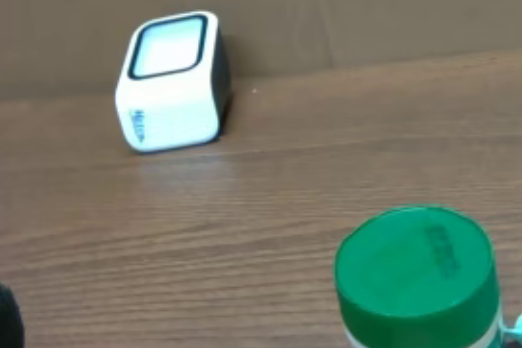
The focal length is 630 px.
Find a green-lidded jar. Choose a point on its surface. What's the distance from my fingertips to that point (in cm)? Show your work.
Where the fingertips would meet: at (322, 315), depth ≈ 9.5 cm
Green-lidded jar: at (417, 283), depth ≈ 23.8 cm
Ahead = object depth - fingertip depth = 23.8 - 9.5 = 14.3 cm
Right of the fingertips ≈ 3.6 cm
Down from the fingertips ≈ 4.1 cm
Straight-line distance = √(ahead² + right² + down²) = √(14.3² + 3.6² + 4.1²) = 15.3 cm
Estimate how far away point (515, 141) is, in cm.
46.0
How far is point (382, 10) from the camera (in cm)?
62.4
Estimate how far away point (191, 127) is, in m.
0.56
